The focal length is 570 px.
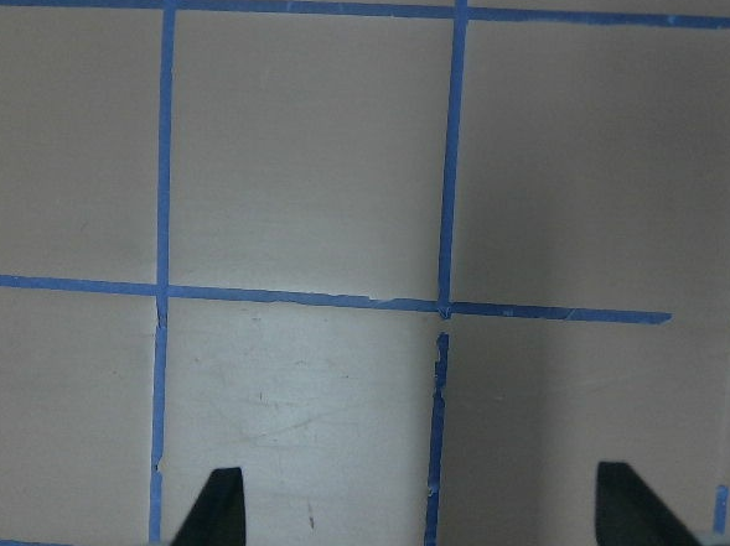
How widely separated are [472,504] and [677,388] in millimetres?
196

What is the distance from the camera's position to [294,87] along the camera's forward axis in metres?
0.475

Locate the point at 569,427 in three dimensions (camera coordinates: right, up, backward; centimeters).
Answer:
(17.1, -13.0, -48.0)

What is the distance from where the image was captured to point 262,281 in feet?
1.601

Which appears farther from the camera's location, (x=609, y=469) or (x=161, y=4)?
(x=161, y=4)

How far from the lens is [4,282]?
1.649ft

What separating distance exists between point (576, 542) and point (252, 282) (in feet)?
1.160

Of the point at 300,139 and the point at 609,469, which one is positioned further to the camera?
the point at 300,139

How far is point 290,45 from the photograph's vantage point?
1.550 feet

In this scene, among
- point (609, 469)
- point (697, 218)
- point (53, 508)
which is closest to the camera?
point (609, 469)

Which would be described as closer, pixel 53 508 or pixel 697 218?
pixel 697 218

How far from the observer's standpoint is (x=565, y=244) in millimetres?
470

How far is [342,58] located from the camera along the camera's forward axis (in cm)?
47.1

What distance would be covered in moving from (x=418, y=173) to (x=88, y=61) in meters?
0.293

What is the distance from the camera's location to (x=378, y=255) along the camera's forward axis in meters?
0.480

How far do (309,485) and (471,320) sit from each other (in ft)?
0.658

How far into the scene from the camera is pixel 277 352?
1.613ft

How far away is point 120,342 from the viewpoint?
1.639ft

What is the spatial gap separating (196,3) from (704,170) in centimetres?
43.6

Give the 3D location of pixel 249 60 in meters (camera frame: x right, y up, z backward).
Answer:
(-0.095, 0.176, -0.475)

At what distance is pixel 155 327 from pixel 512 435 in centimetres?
31.8

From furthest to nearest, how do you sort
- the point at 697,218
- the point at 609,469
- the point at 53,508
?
the point at 53,508 → the point at 697,218 → the point at 609,469

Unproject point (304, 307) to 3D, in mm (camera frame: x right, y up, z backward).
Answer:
(-51, -29, -487)
